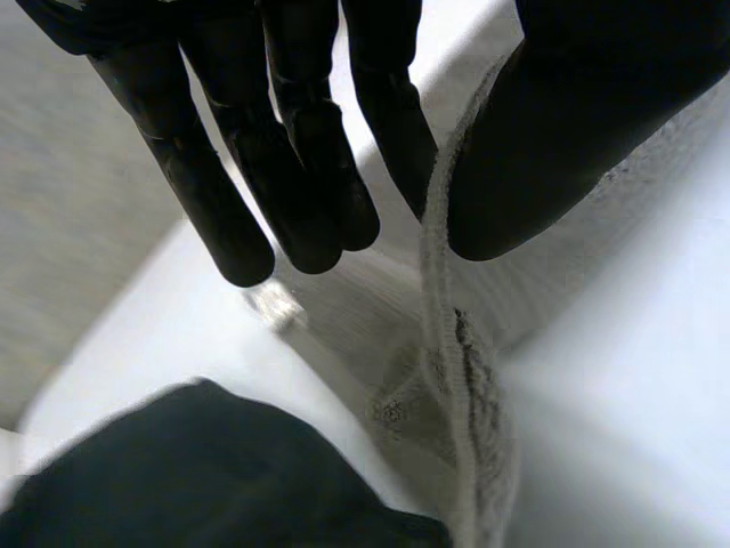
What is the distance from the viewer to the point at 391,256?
1.130ft

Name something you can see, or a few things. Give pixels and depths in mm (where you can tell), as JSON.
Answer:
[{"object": "dark cloth", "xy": [207, 481]}, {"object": "small white label", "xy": [275, 301], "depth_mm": 394}]

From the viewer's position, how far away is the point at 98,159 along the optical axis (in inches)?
22.32

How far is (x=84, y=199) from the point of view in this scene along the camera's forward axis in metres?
0.57

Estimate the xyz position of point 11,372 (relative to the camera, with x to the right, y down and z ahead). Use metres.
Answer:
(-0.459, 0.123, 0.575)

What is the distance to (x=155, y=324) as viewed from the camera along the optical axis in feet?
1.68

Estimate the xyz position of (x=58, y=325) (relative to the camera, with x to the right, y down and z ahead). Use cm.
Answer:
(-41.0, 6.4, 59.3)

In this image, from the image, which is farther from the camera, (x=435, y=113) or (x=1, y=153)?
(x=1, y=153)

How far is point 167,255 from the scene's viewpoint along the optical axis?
610 mm

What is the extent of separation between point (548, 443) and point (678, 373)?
0.07 meters

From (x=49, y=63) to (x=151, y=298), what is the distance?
0.29 metres

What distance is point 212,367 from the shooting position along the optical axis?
0.40 m

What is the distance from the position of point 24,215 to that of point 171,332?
0.25m

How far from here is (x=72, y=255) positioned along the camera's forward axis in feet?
1.90

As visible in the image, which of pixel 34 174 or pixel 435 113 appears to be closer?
pixel 435 113

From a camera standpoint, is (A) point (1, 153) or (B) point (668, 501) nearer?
(B) point (668, 501)

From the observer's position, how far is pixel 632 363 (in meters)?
0.23

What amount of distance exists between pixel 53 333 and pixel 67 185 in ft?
0.65
